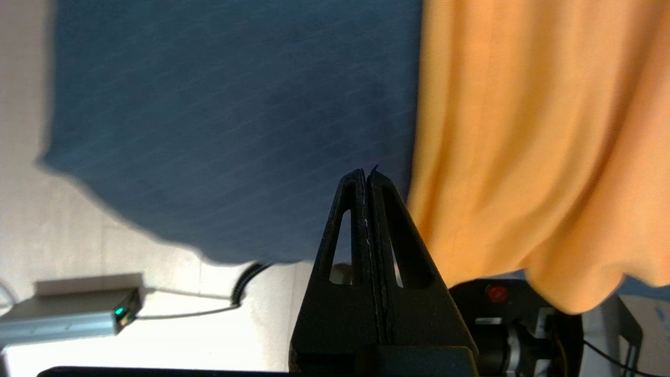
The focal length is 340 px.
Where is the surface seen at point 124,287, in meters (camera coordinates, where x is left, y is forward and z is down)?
(0.446, 0.715, 0.200)

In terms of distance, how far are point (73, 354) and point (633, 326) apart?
107.3 cm

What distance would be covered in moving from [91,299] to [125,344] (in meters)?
0.139

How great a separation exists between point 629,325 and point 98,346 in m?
1.013

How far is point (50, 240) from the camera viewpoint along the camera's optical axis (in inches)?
26.81

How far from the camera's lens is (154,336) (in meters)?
0.739

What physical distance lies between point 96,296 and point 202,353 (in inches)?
9.75

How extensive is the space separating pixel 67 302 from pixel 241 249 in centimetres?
70.7

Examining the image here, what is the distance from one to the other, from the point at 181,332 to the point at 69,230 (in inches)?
12.12

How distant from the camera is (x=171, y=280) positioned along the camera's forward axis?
0.718m

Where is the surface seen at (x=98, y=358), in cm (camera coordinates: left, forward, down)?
(52.1, 74.2, 36.5)

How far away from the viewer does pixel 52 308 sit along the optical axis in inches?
25.73

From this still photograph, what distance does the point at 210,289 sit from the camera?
0.726m

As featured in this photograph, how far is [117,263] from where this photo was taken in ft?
2.307

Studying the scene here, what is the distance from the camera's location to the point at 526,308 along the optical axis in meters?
0.522

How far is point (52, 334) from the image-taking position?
2.049 feet

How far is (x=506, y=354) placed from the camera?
56.2 centimetres

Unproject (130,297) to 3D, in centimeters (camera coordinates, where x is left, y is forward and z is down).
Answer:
(41.6, 68.6, 21.3)
